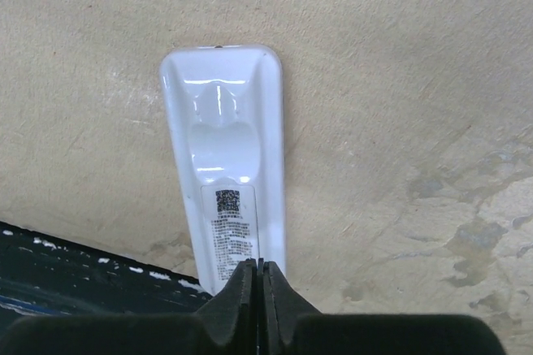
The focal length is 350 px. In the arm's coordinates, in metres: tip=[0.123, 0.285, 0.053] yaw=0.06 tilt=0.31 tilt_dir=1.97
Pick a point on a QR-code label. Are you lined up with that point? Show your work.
QR-code label: at (227, 195)
Spot straight below the gripper: (264, 228)
Error right in the image ≈ -0.017 m
Error up in the image ≈ 0.019 m
Image right, in the arm's axes = (cos(yaw), sin(yaw)) = (cos(0.06), sin(0.06)) = (0.998, 0.060)
Image up, in the arm's axes = (-sin(yaw), cos(yaw)) = (-0.060, 0.998)
Move = error right × image right + error up × image up = -0.017 × (0.998, 0.060) + 0.019 × (-0.060, 0.998) = (-0.018, 0.018) m
Target = tip + move = (0.123, 0.285) + (-0.018, 0.018) = (0.105, 0.303) m
Length of the move = √((-0.018)² + 0.018²) = 0.025 m
Lined up (within 0.02 m)? 0.025 ≥ 0.02, so no
